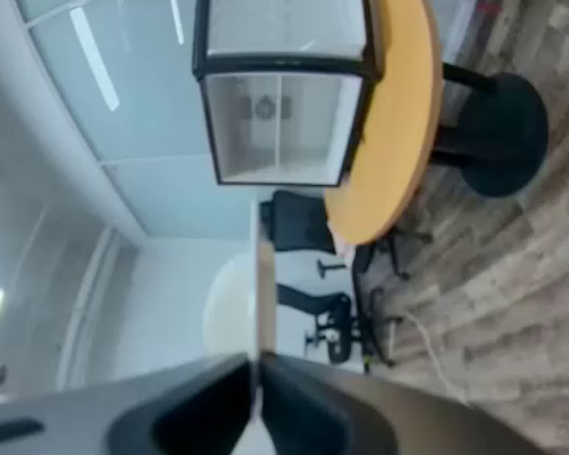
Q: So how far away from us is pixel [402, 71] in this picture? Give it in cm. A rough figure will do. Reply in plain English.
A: The depth of pixel [402, 71] is 45 centimetres.
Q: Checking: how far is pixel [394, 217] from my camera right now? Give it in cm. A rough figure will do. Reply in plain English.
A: In this image, the depth of pixel [394, 217] is roughly 55 centimetres.
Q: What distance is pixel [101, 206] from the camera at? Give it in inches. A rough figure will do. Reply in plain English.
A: The distance between the lens and pixel [101, 206] is 76 inches.
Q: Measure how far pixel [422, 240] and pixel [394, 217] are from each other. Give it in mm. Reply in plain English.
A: The direct distance between pixel [422, 240] and pixel [394, 217] works out to 1033 millimetres.
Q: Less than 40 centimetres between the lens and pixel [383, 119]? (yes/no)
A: No
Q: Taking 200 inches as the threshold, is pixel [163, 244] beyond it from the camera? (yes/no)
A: No
